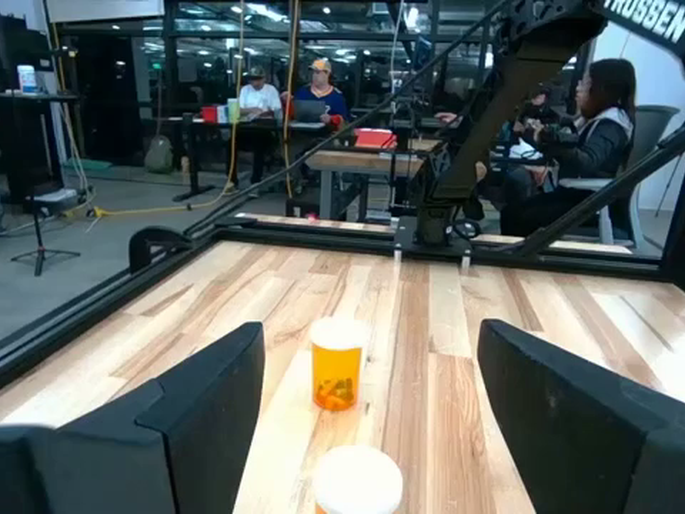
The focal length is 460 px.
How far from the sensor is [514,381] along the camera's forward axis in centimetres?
8.9

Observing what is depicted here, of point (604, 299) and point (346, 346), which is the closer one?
point (346, 346)

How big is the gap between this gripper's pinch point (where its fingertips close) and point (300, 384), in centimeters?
32.6

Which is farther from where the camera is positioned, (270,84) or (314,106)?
(270,84)

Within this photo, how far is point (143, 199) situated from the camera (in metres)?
3.881

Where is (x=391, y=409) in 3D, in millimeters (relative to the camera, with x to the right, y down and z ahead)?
(42, 129, 392)

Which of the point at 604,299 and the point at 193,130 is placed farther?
the point at 193,130

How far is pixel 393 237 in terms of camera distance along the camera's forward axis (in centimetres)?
81.7

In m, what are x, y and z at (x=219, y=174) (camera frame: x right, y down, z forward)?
(-1.120, -0.743, 4.175)

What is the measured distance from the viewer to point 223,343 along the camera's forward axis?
0.092 metres

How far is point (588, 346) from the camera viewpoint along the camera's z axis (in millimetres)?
517

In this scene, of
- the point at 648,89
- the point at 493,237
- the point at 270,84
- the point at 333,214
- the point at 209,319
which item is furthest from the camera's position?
the point at 270,84

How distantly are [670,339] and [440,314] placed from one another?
26.7 centimetres

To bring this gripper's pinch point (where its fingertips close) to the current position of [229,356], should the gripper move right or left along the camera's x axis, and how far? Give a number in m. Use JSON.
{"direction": "left", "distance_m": 0.029}

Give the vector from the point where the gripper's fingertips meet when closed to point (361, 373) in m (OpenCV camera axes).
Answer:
(0.010, 0.091, 0.332)

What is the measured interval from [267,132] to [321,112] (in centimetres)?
59.5

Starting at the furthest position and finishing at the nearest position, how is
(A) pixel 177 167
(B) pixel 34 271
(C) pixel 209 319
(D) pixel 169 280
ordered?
(A) pixel 177 167 > (B) pixel 34 271 > (D) pixel 169 280 > (C) pixel 209 319

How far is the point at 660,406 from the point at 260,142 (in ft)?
13.192

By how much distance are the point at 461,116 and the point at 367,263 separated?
0.851 ft

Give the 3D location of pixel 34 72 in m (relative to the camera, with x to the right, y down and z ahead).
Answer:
(-2.167, -1.302, 3.199)

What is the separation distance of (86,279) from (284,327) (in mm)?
2580

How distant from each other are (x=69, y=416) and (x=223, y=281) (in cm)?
29.7

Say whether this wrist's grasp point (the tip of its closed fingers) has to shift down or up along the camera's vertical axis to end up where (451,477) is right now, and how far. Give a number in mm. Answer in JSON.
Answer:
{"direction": "down", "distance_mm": 135}

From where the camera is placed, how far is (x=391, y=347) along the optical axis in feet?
1.605

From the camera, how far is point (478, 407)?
0.402 m

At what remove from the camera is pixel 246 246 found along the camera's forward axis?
78.7 cm

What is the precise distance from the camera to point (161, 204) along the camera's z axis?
3.741 m
